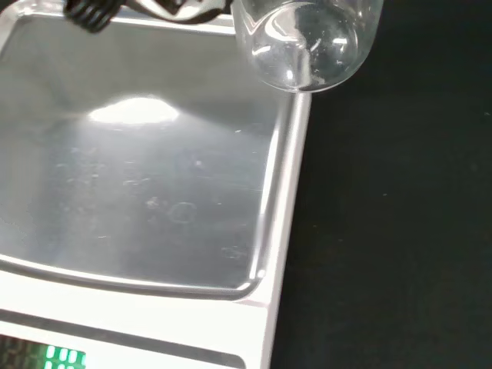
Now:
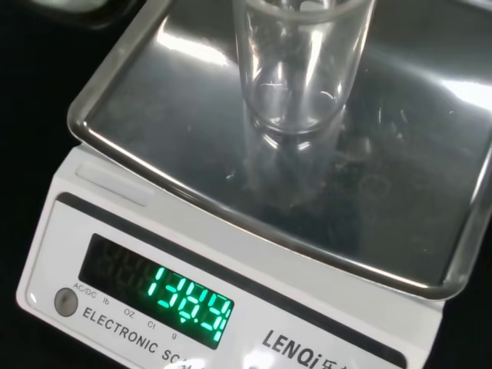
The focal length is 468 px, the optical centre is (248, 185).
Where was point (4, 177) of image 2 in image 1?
out of view
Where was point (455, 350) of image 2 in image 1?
[316, 337]
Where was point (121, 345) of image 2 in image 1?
out of view
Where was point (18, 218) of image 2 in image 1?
out of view
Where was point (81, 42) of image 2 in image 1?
out of view
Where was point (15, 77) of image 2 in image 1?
out of view
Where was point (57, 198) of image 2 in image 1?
out of view
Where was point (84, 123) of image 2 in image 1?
out of view
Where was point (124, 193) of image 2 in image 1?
out of view
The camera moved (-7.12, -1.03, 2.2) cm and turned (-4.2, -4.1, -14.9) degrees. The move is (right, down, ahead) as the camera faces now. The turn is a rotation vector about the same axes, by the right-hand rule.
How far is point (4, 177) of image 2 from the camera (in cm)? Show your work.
In image 1: out of view, so can't triangulate
Depth by eye ≈ 28.2 cm
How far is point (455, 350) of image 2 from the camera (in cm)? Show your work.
In image 1: (316, 337)
Lens distortion: small
Corrected for the turn = (316, 337) rotated by (4.2, 4.1, 14.9) degrees = (312, 318)
Disparity in x = 312 - 455 = -143 px
Pixels from centre = 312 - 248 = 64 px
Depth = (focal length * move right - pixels from centre * move ahead) / disparity = (468 * (-7.12) - 64 * 2.2) / (-143) = (-3332.16 - 140.8) / (-143) = -3472.96 / (-143) = 24.3 cm
